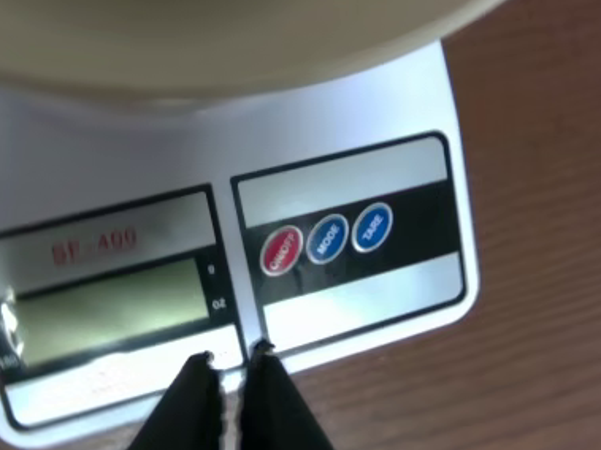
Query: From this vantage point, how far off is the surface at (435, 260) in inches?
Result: ~6.5 inches
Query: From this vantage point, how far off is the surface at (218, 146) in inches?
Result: ~5.4 inches
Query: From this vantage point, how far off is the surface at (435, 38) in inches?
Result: ~2.7 inches
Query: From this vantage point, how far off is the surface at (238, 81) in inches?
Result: ~2.4 inches
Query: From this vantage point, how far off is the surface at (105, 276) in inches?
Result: ~5.2 inches
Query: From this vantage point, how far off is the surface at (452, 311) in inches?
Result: ~6.7 inches
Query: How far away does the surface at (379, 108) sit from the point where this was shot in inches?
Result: ~6.0 inches
